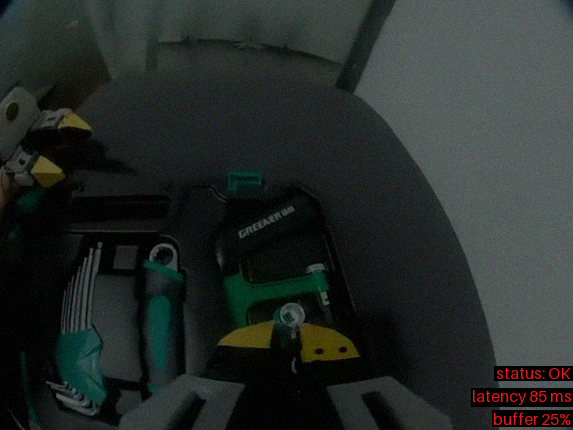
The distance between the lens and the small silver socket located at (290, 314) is 13.4 cm.
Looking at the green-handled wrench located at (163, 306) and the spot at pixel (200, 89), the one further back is the spot at pixel (200, 89).
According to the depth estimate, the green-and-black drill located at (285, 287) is 14.9 cm from the camera.
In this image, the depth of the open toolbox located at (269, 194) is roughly 19.3 cm.
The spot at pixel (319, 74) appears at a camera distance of 59.9 cm.
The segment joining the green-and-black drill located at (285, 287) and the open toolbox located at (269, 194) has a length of 8.2 cm.
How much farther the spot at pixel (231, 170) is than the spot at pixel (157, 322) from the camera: 13.0 cm.
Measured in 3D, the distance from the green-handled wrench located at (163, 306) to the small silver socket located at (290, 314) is 8.2 cm.
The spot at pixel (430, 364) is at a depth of 14.4 cm.
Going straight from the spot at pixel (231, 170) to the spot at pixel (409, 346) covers 25.2 cm.
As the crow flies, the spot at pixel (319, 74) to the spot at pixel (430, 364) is 73.8 cm.
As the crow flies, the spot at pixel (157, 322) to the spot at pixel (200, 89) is 40.1 cm.
